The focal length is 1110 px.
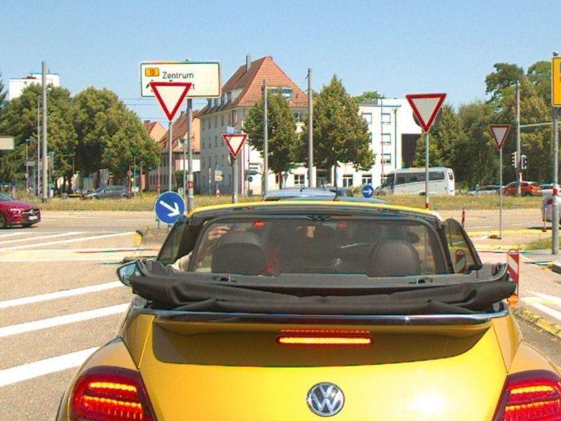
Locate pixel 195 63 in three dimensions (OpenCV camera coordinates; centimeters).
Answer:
(-195, -321, 2550)

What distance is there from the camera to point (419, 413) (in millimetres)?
3309

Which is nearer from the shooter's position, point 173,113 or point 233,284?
point 233,284

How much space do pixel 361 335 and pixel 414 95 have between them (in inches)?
722

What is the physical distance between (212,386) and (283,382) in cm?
22

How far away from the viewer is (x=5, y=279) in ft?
64.5

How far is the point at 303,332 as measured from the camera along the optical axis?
3.44 m

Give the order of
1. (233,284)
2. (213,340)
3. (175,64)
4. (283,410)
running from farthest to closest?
(175,64)
(233,284)
(213,340)
(283,410)

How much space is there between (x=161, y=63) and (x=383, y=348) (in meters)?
22.5

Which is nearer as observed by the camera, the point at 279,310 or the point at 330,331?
the point at 330,331

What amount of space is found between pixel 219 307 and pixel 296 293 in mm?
285

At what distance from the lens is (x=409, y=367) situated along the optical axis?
343 centimetres

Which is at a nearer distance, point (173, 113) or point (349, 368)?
point (349, 368)

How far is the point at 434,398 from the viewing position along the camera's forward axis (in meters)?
3.30

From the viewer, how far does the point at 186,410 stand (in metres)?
3.33

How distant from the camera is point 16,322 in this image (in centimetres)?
1309

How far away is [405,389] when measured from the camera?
332cm

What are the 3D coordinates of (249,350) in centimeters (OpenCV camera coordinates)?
(-9, 41, 344)

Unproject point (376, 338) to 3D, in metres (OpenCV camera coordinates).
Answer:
(0.30, 0.38, 3.48)

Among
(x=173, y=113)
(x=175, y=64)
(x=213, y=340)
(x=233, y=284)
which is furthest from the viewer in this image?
(x=175, y=64)

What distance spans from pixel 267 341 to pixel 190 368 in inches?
10.0

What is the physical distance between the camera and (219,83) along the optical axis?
25629 mm

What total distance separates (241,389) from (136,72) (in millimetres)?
22371
